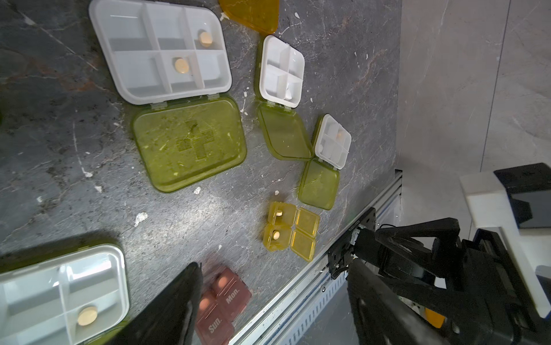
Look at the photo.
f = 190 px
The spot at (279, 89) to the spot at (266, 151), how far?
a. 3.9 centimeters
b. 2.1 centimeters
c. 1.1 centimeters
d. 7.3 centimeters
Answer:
d
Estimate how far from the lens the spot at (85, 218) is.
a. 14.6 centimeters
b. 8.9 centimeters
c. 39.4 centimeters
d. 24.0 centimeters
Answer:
a
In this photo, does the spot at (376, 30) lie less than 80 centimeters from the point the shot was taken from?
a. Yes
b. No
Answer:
a
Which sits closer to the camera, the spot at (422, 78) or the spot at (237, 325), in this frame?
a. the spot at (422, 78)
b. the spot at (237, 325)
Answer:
b
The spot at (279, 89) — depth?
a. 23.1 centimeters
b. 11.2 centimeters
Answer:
a
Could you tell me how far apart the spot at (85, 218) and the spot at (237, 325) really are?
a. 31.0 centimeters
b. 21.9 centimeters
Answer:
b
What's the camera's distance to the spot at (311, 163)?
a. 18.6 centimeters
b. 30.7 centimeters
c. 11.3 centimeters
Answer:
b
